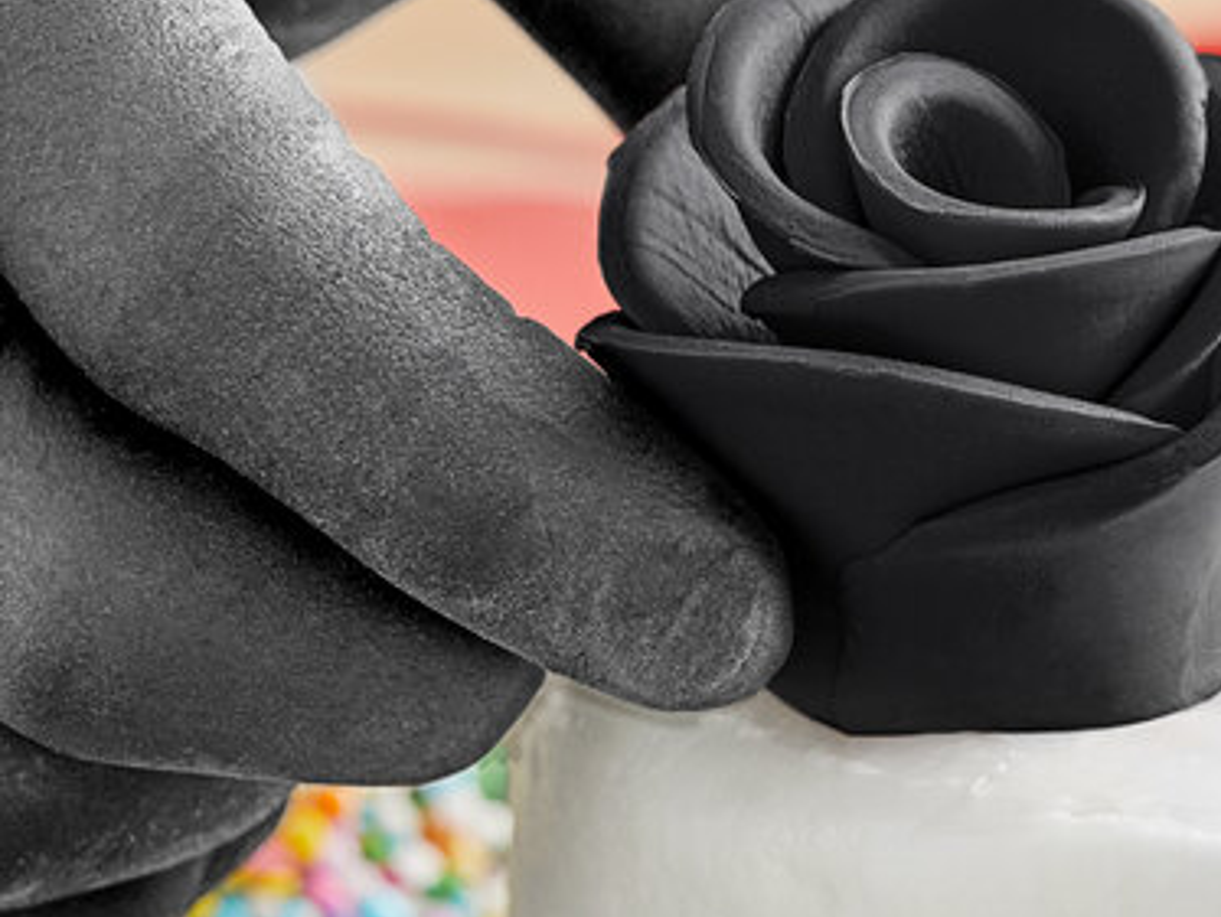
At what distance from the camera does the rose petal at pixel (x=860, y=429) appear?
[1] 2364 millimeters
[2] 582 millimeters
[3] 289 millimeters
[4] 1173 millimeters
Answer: 3
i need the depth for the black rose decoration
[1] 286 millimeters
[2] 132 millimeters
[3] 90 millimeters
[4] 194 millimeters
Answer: 1
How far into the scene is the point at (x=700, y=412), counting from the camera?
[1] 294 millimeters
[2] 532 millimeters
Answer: 1
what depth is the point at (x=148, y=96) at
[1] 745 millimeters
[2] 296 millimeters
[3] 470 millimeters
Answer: 2
